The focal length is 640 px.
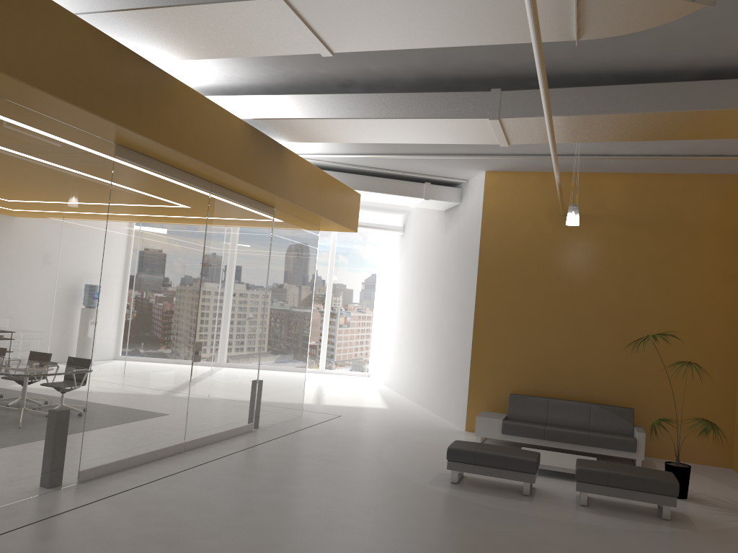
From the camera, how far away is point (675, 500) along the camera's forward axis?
653 centimetres

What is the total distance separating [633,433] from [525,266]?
3.11 meters

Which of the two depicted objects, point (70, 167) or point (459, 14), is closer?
point (459, 14)

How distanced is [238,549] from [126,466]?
247 centimetres

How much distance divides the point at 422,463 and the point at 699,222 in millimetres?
5842

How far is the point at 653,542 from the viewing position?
229 inches

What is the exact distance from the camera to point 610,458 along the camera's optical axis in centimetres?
961

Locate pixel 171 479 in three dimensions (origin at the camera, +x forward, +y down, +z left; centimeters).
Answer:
(648, 206, 201)

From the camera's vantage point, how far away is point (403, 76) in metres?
7.10

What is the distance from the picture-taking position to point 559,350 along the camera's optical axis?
34.5ft

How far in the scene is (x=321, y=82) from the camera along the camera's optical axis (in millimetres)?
7505

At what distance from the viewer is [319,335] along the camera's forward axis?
60.8ft

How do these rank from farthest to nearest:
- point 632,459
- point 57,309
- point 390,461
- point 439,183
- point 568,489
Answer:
point 439,183, point 632,459, point 390,461, point 568,489, point 57,309

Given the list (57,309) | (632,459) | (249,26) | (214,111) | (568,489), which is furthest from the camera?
(632,459)

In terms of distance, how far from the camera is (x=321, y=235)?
1866cm

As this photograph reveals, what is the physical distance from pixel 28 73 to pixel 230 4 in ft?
5.11

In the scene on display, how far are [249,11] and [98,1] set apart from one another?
4.37 feet

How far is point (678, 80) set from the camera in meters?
6.54

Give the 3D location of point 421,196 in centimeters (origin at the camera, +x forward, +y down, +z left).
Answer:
(1211, -152, -100)

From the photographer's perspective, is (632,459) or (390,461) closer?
(390,461)

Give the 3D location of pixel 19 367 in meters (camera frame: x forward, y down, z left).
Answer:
(5.33, 0.76, 2.92)

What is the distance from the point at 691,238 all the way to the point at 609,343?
2.08 metres
